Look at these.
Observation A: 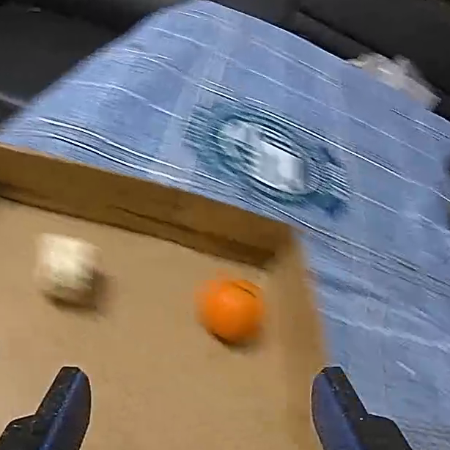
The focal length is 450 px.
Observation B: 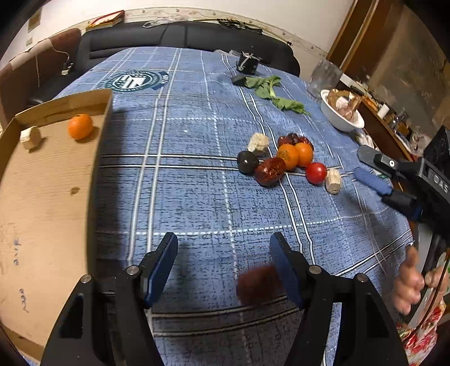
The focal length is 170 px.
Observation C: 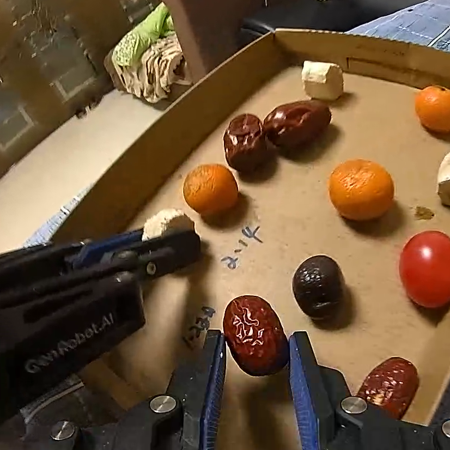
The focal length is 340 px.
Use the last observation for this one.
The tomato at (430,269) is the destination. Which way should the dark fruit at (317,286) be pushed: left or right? right
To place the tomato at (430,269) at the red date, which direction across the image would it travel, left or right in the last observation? left
